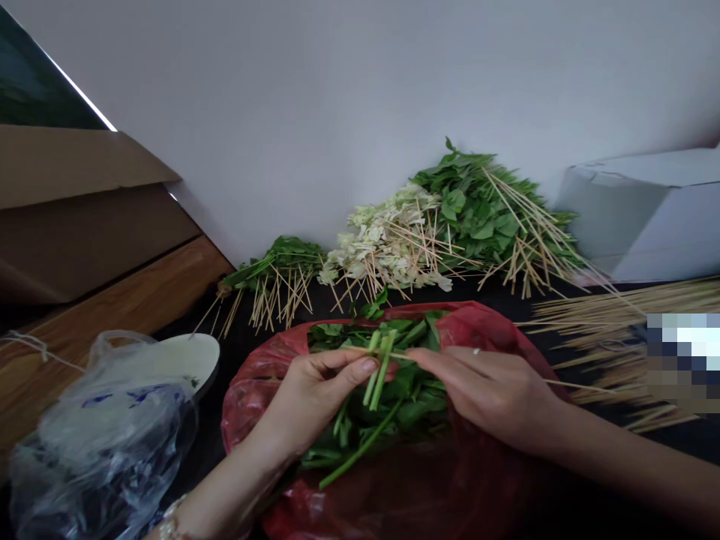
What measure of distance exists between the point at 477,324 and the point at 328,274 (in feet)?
1.312

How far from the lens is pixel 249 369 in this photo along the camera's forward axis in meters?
0.281

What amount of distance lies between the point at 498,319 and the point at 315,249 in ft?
1.517

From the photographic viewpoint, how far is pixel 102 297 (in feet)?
1.366

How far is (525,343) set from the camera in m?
0.252

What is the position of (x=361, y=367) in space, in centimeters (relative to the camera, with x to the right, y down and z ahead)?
(0.1, 10.9, 19.6)

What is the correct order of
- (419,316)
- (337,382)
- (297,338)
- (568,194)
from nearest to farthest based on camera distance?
(337,382)
(297,338)
(419,316)
(568,194)

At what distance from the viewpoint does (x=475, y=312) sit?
0.910ft

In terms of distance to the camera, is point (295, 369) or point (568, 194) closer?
point (295, 369)

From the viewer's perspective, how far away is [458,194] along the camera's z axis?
0.441 m

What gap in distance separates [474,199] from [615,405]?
1.455 ft

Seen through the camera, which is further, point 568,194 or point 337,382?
point 568,194

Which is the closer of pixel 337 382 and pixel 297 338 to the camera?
pixel 337 382

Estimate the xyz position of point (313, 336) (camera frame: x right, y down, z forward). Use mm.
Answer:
(-65, 124, 322)

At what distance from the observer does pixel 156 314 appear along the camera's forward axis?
49.4 centimetres

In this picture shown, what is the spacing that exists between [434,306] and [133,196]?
687 mm

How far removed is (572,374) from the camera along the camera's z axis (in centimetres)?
29.7

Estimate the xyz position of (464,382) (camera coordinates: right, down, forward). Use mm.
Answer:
(75, 108, 169)

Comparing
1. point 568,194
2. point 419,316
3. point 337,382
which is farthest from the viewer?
point 568,194

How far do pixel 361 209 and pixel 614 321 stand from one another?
0.507 metres

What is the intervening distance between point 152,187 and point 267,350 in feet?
2.022

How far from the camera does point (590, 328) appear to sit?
35.2 centimetres

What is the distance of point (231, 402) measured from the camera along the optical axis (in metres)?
0.245
